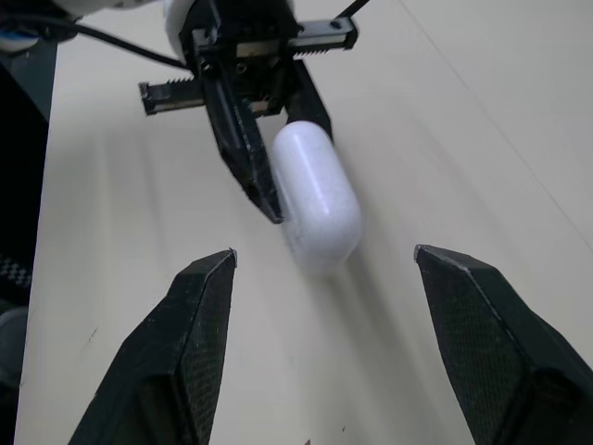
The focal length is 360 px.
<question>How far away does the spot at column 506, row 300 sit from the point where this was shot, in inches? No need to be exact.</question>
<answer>3</answer>
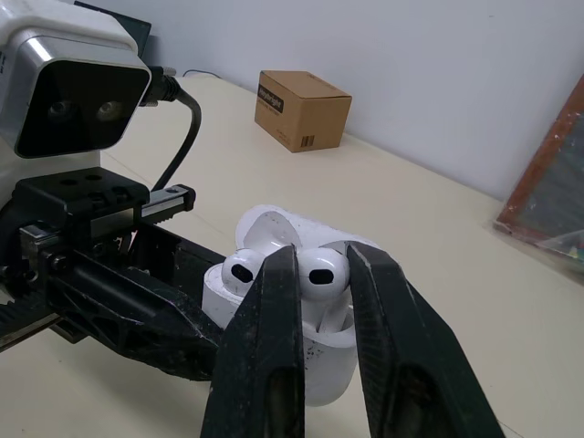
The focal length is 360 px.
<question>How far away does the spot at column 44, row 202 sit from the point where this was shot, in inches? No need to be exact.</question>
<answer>5</answer>
